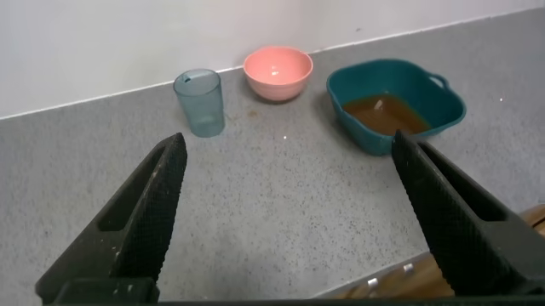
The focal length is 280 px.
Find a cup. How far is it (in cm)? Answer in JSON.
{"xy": [199, 103], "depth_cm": 48.2}
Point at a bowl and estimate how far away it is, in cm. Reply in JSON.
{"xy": [278, 72], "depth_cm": 64.1}
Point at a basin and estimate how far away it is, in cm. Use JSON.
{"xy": [397, 104], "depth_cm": 57.9}
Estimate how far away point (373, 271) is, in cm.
37.3
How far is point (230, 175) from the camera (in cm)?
48.7
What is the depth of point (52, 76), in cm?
58.5
